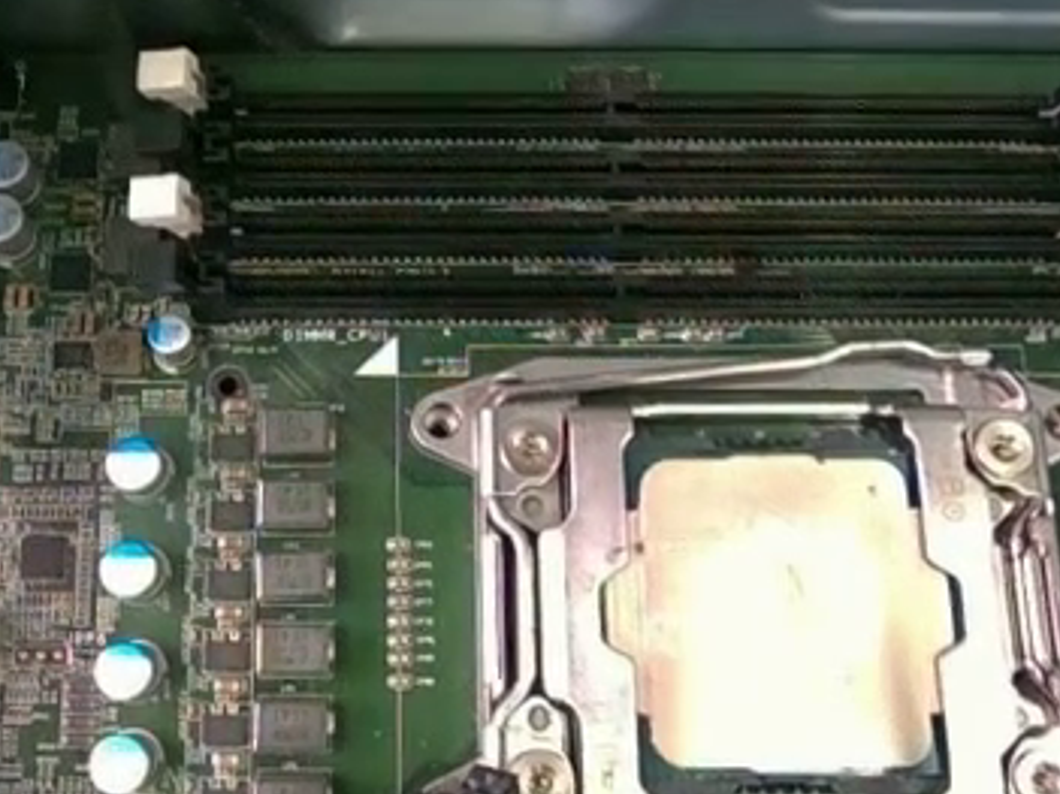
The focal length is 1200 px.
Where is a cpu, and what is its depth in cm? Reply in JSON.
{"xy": [780, 608], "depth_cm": 16.7}
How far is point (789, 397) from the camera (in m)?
0.18
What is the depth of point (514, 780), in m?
0.17
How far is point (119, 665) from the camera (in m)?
0.17
